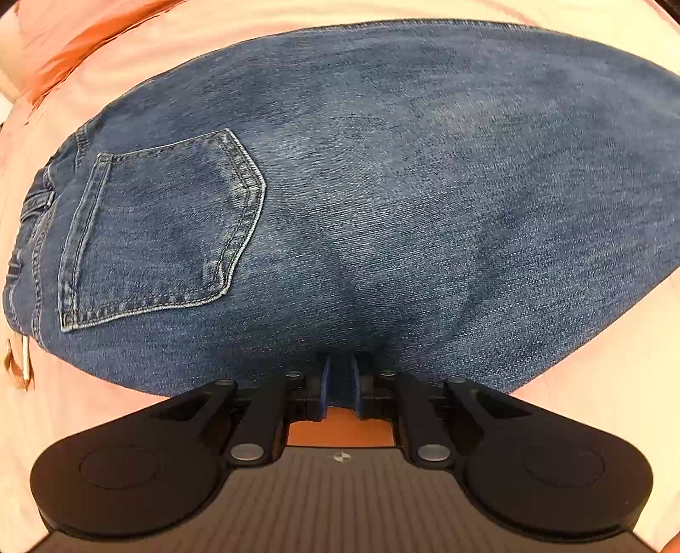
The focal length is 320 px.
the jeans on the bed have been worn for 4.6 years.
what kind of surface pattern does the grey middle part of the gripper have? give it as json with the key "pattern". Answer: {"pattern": "parallel ridges"}
Distance from the point at <323, 199> to the back pocket seen at <161, 229>? Roughly is fine. Answer: 94 mm.
distance from the pink-orange bed cover seen at <595, 403> to the point at <249, 374>? Roughly is fine. Answer: 171 mm.
How far is the point at <349, 526> from where the picture was taken? Roughly is fine. Answer: 41 mm.
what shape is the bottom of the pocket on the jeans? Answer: it comes to a blunt point, like a shield.
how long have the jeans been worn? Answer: 4.6 years
What's the depth of the back pocket seen at <161, 229> in this frame? Roughly is fine. Answer: 157 mm.
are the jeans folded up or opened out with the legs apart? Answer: they're folded, with one leg over the other.
